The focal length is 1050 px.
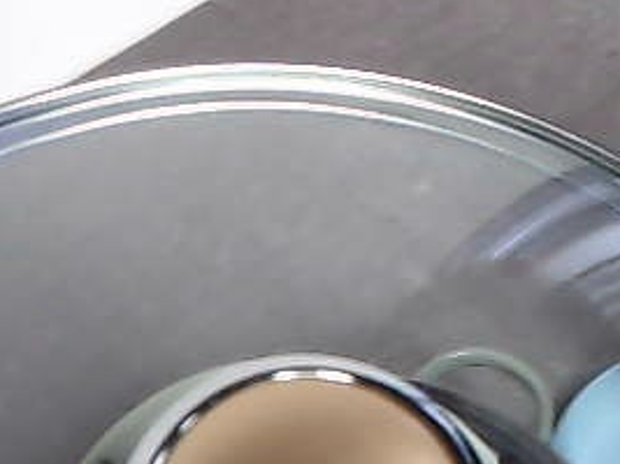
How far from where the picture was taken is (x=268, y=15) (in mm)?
918

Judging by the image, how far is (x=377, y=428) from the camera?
0.111 metres

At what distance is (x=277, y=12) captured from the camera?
0.919 metres

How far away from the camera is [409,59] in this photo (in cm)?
85.6

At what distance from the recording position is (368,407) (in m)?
0.113

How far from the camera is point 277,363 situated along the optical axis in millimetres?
119

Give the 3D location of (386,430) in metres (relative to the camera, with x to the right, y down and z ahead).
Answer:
(0.008, 0.021, 0.111)

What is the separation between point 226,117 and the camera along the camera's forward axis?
0.718 feet

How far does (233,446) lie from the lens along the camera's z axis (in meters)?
0.110

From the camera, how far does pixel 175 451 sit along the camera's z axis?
4.36 inches

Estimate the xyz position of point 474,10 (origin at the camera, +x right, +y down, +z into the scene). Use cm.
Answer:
(13.7, -18.4, 88.7)

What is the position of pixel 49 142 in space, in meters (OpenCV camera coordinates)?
(-0.051, -0.018, 0.208)

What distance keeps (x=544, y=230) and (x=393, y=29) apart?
67.1cm
